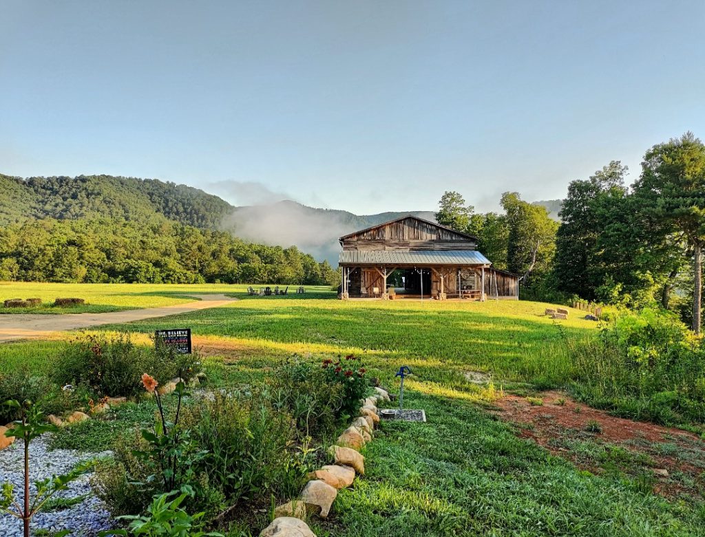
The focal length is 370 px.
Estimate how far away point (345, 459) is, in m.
3.188
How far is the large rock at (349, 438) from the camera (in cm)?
361.1
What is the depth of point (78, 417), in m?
4.344
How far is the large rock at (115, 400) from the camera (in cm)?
492.6
